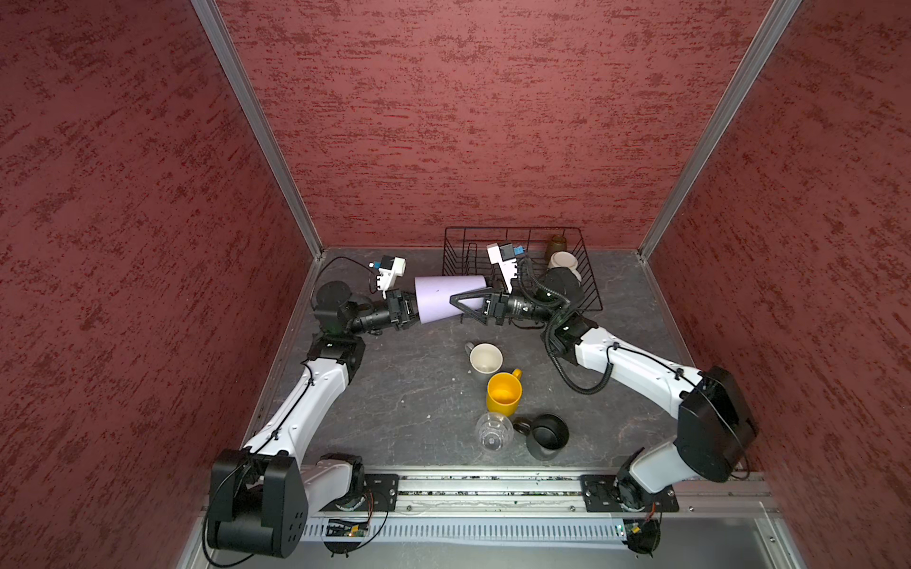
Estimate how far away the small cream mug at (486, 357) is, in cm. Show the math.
True size ≈ 9.1 cm
Edge pixels: (468, 357), (503, 357)
Size in the image = 503 − 468 = 35 px
Focal length ≈ 340 px
Depth = focal length × true size / size in the image = 340 × 9.1 / 35 = 88.4 cm
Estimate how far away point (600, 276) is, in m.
1.176
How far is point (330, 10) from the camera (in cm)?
72.7
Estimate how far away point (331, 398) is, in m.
0.545
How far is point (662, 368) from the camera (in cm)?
49.5
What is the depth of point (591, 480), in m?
0.768
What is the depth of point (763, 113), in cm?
79.4
